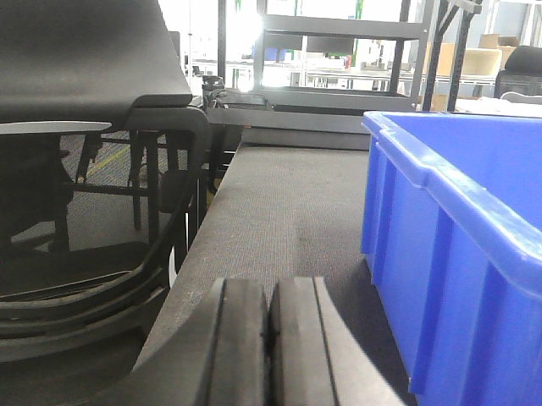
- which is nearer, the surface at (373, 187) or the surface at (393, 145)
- Depth-wise, of the surface at (373, 187) and the surface at (393, 145), the nearer is the surface at (393, 145).
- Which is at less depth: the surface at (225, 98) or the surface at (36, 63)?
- The surface at (225, 98) and the surface at (36, 63) differ in depth, and the closer of them is the surface at (36, 63).
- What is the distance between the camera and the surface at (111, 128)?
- Looking through the camera, the surface at (111, 128) is about 63.6 centimeters away.
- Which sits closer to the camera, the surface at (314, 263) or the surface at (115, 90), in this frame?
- Of the surface at (314, 263) and the surface at (115, 90), the lower depth value goes to the surface at (314, 263).
